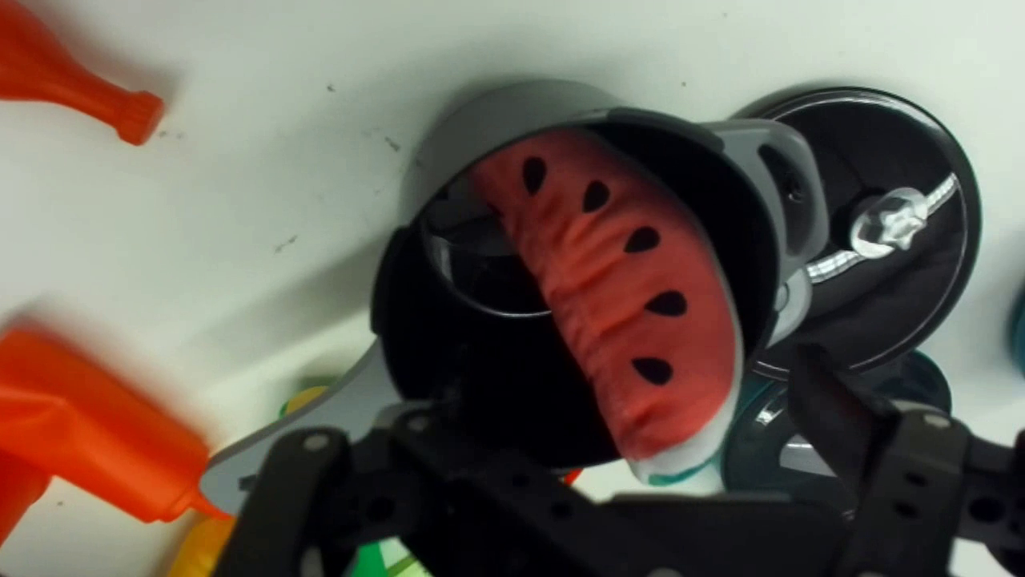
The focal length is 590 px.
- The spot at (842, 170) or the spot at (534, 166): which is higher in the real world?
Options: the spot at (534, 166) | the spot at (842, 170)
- the spot at (534, 166)
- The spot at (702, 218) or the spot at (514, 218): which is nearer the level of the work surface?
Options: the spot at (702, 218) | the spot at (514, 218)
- the spot at (514, 218)
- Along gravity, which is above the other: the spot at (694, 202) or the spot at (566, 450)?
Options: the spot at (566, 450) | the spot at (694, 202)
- the spot at (566, 450)
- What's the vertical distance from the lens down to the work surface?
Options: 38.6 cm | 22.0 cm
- 22.0 cm
